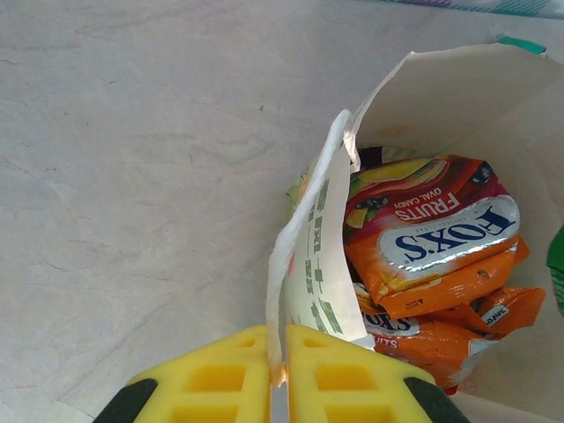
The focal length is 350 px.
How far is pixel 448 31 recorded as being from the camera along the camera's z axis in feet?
1.787

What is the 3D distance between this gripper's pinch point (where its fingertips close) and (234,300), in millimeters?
296

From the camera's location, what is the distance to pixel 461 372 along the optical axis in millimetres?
181

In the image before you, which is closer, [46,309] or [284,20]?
[46,309]

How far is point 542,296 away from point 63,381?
0.396 metres

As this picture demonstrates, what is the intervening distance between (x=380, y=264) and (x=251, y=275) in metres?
0.218

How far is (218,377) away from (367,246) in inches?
5.94

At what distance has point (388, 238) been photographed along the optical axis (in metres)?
0.205

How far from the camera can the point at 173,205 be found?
0.392 metres

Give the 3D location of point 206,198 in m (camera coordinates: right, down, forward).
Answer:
(-0.082, -0.016, 0.402)

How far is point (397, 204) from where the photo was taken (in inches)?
8.94

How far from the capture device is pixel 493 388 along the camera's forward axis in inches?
9.61

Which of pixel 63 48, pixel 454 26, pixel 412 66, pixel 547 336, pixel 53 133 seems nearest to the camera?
pixel 412 66

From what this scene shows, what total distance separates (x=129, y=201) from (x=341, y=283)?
31.5 cm

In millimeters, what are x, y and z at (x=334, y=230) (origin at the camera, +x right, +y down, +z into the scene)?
(23, 7, 140)

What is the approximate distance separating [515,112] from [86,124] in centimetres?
41.5

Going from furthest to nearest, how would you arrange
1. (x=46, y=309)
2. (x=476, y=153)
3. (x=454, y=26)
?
1. (x=454, y=26)
2. (x=46, y=309)
3. (x=476, y=153)

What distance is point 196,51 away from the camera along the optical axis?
1.471 ft

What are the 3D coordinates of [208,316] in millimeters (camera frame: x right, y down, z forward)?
(-73, 111, 370)

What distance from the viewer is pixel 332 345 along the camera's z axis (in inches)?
2.97

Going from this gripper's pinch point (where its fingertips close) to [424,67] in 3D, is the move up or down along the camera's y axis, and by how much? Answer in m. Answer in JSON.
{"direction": "up", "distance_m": 0.113}

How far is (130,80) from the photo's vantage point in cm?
42.1

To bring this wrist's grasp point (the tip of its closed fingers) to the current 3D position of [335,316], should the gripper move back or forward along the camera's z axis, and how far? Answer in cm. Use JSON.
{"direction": "forward", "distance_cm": 4.5}

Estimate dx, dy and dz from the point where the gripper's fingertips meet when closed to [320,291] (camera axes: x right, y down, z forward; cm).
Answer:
(1.7, -0.3, 5.1)

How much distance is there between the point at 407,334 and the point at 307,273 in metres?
0.073

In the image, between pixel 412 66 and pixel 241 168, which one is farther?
pixel 241 168

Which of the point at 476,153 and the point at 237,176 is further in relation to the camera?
the point at 237,176
